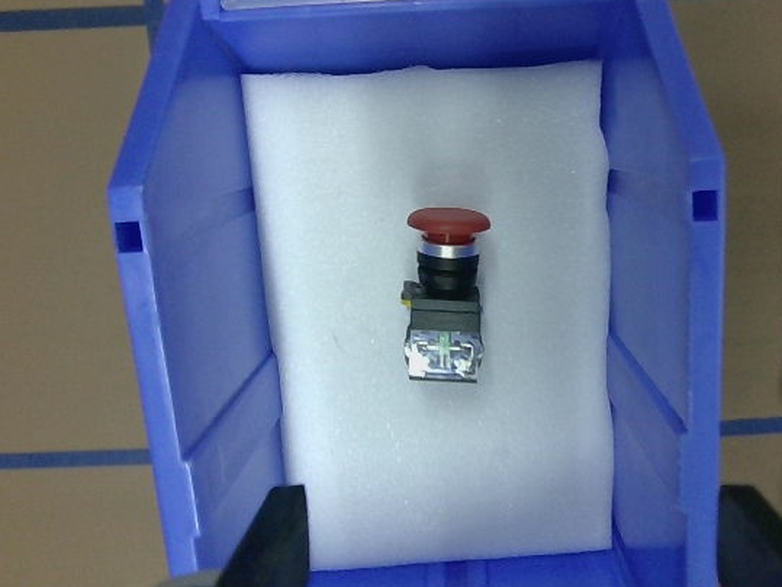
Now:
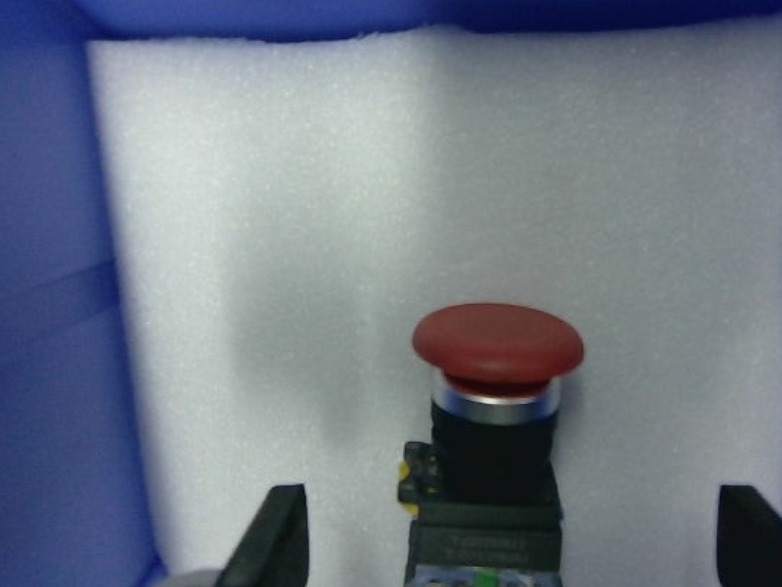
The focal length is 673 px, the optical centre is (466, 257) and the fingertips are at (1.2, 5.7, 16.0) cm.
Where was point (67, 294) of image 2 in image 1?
[227, 203]
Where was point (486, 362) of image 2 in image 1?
[443, 226]
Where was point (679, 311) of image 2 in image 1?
[545, 212]
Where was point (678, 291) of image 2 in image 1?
[544, 201]
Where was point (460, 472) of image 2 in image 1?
[432, 284]
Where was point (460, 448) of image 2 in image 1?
[432, 272]
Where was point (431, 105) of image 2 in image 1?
[415, 106]
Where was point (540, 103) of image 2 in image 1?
[469, 105]
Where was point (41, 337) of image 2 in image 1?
[214, 226]
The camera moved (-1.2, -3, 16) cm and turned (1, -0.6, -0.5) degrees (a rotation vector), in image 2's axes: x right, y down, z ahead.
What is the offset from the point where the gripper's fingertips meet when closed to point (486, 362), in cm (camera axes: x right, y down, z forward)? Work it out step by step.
Match in image 1: (443, 226)
Lens distortion: small
With the camera's turn undone = (443, 226) rotated by (-1, 0.6, 0.5) degrees = (450, 238)
Shift in y = 238 - 362 = -124 px
Pixels from centre = 238 - 257 = -19 px
Depth = (focal length * move down - pixels from centre * move ahead) / shift = (673 * (-3) - (-19) * 16) / (-124) = (-2019 - (-304)) / (-124) = -1715 / (-124) = 13.8 cm
Right of the camera = (x - centre x) * depth / focal length = (486 - 466) * 13.8 / 673 = 0.4 cm
Down from the camera = (y - centre y) * depth / focal length = (362 - 257) * 13.8 / 673 = 2.2 cm
Offset = (right, down, depth) - fingertips = (0.4, 2.2, 13.8) - (1.2, 5.7, 16.0) = (-0.8, -3.5, -2.2) cm
Is that point where the fingertips would close? no
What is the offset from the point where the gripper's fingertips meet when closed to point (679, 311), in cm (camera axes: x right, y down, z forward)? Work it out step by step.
Match in image 1: (545, 212)
Lens distortion: small
With the camera's turn undone = (545, 212) rotated by (-1, 0.6, 0.5) degrees = (552, 224)
Shift in x = 552 - 679 = -127 px
Pixels from centre = 552 - 466 = 86 px
Depth = (focal length * move right - pixels from centre * move ahead) / shift = (673 * (-1.2) - 86 * 16) / (-127) = (-807.6 - 1376) / (-127) = -2183.6 / (-127) = 17.2 cm
Right of the camera = (x - centre x) * depth / focal length = (679 - 466) * 17.2 / 673 = 5.4 cm
Down from the camera = (y - centre y) * depth / focal length = (311 - 257) * 17.2 / 673 = 1.4 cm
Offset = (right, down, depth) - fingertips = (5.4, 1.4, 17.2) - (1.2, 5.7, 16.0) = (4.2, -4.3, 1.2) cm
Is that point where the fingertips would close? no
